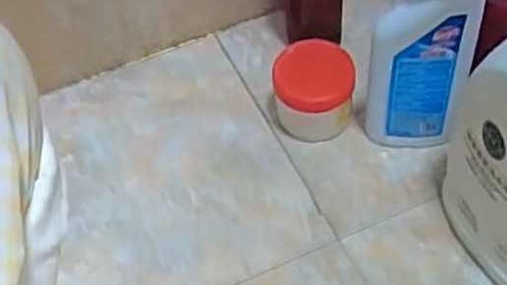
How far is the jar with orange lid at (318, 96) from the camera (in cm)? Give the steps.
Edges: (313, 38), (313, 142)
Physical span ≈ 10.3 cm
Span in pixels = 142 - 38 = 104 px
Focal length ≈ 750 px
Distance from the camera = focal length * physical span / span in pixels = 750 * 10.3 / 104 = 74.3 cm
